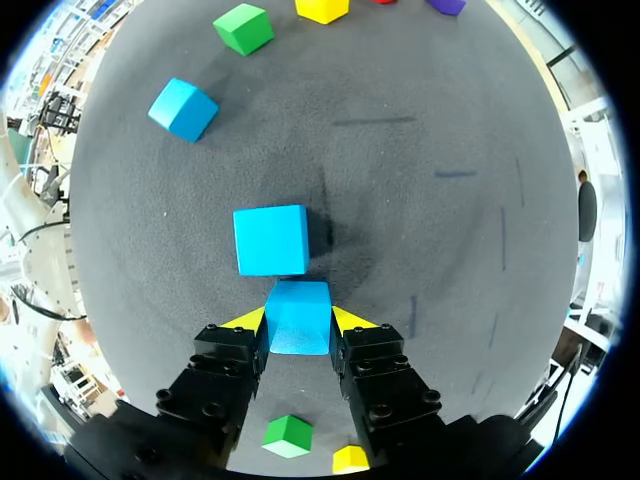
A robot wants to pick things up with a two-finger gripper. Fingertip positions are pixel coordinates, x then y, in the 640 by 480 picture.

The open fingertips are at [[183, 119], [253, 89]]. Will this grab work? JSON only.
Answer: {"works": false, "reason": "finger_hits_object"}

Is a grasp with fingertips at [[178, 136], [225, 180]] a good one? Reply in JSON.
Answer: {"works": false, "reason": "finger_hits_object"}

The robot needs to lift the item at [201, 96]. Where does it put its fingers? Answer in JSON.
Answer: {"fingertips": [[162, 130], [223, 94]]}

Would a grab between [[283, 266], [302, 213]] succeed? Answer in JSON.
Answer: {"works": false, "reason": "too_narrow"}

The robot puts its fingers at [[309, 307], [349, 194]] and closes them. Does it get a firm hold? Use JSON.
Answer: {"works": false, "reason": "slips"}

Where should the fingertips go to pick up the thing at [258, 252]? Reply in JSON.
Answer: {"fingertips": [[233, 238], [329, 235]]}

